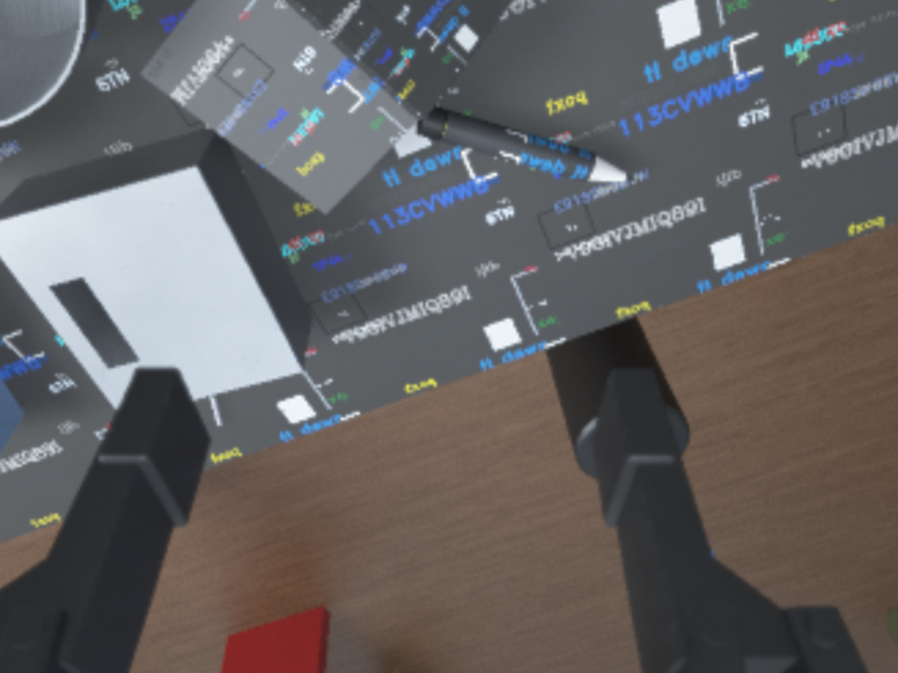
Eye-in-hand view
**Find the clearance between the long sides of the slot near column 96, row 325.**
2cm

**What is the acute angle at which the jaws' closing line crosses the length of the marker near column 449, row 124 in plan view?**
18 deg

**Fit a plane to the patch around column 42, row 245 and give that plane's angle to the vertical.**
90 deg

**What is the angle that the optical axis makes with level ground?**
51 deg

